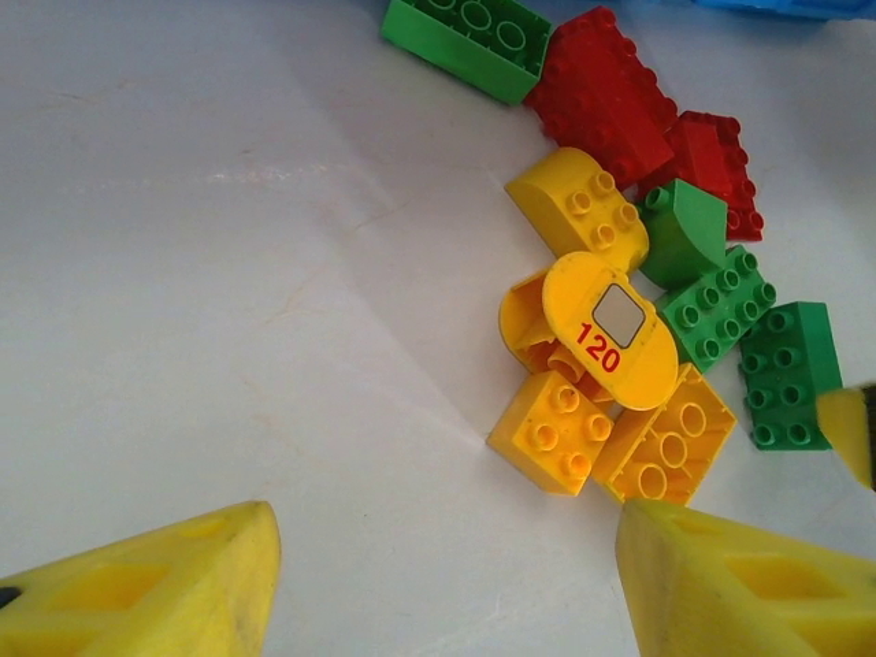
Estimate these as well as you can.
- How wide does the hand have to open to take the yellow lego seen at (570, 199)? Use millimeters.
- 36 mm.
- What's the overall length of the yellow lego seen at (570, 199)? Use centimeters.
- 5.7 cm.
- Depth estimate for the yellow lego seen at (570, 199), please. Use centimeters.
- 20.5 cm.
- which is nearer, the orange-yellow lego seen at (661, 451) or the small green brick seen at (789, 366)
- The orange-yellow lego.
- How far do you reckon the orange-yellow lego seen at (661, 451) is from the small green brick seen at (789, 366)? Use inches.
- 3.1 in.
